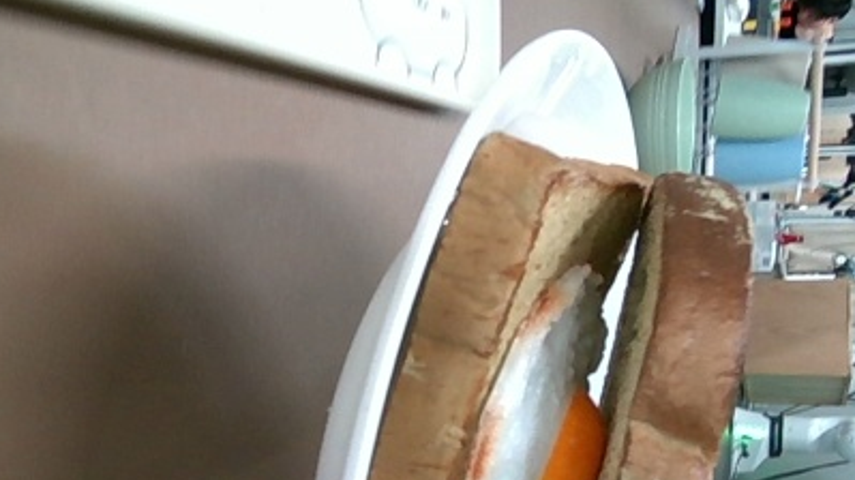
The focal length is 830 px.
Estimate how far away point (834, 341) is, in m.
2.68
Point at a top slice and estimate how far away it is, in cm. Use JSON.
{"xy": [680, 401], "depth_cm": 17.1}
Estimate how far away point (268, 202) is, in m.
0.27
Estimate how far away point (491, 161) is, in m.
0.16
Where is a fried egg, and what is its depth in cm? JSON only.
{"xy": [549, 446], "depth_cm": 19.8}
